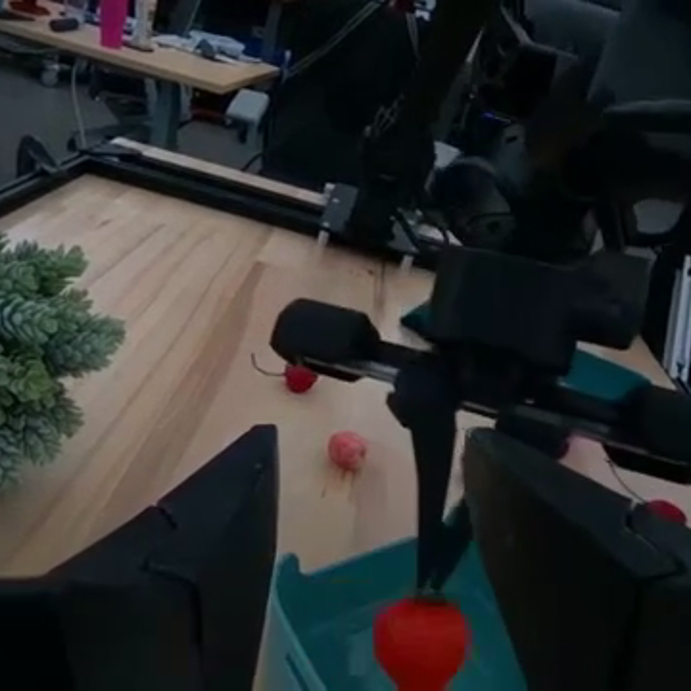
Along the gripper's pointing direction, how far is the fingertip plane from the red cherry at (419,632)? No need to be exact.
3 in in the pointing direction.
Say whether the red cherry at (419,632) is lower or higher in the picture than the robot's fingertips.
In the picture, the red cherry at (419,632) appears lower than the robot's fingertips.
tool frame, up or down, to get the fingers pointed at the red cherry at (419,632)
Go down.
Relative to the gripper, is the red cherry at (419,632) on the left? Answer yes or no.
no
